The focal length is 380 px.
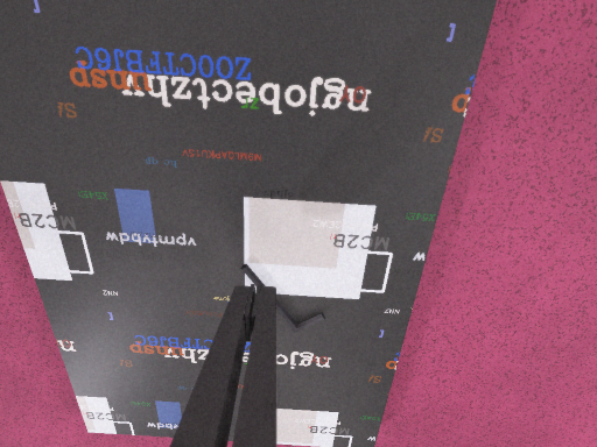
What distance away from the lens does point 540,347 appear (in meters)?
0.187

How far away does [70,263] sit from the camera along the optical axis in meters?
0.154

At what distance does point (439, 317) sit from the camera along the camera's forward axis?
179 mm

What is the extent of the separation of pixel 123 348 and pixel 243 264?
7.7 centimetres

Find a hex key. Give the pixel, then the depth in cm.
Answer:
(281, 307), 16.0 cm

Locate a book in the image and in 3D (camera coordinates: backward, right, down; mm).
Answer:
(229,179), at (-134, -24, -15)

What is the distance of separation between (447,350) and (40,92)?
20.1cm

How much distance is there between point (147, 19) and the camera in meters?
0.110

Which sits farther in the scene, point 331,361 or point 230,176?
point 331,361

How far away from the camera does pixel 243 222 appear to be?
0.143m

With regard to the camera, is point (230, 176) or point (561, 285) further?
point (561, 285)

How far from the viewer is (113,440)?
0.235 m

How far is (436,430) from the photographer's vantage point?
222mm

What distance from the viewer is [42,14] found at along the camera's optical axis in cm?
11.0

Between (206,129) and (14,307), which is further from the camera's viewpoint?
(14,307)

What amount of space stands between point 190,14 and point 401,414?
218 mm

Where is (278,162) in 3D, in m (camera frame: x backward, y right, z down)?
(-0.131, -0.007, -0.021)

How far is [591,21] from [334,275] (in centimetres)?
11.9

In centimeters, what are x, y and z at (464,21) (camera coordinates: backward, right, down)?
(-10.9, 4.7, -5.8)
